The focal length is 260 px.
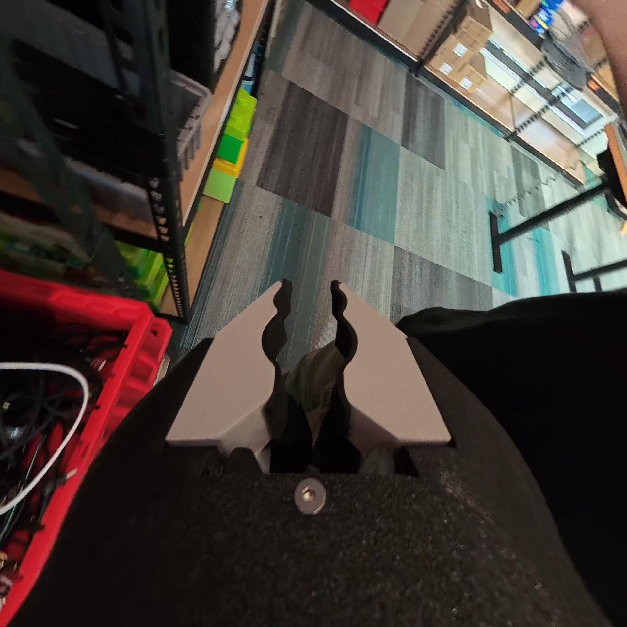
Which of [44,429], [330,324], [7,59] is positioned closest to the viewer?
[7,59]

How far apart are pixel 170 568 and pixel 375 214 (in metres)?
1.869

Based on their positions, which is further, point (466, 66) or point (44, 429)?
point (466, 66)

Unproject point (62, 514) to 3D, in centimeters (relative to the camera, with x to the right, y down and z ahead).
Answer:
(-21.2, 17.0, 22.2)

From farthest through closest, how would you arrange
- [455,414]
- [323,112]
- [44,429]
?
1. [323,112]
2. [44,429]
3. [455,414]

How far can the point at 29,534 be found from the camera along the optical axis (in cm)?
23.8

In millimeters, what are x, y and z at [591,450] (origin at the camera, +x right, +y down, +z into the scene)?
(163, 80, 154)

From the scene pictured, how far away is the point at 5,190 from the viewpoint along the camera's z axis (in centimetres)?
41.9

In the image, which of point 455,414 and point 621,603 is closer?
point 455,414

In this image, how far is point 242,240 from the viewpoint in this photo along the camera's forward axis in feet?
4.310

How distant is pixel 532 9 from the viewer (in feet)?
6.240

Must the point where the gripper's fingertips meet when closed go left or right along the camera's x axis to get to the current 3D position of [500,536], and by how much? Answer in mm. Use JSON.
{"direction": "right", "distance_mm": 32}

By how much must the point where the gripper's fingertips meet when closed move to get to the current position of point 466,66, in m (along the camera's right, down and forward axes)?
(1.347, -2.156, 2.158)

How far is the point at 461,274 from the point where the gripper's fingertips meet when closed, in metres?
2.069

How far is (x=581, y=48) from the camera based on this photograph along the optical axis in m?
2.174

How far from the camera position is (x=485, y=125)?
8.751 ft

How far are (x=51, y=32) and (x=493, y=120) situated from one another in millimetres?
3416

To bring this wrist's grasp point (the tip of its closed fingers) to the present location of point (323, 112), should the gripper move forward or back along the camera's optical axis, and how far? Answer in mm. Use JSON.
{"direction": "forward", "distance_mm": 1632}

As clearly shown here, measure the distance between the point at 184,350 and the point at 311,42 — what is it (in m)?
2.364

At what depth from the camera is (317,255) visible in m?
1.465

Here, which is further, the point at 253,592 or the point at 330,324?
the point at 330,324

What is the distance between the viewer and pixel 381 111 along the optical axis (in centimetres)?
204.3

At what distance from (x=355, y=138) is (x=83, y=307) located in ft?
6.695

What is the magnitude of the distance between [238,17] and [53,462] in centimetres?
97.0

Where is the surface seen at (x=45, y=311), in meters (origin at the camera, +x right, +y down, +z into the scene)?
(-0.325, -0.002, 0.319)

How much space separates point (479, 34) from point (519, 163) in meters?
1.230

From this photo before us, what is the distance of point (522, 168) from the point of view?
2744 mm
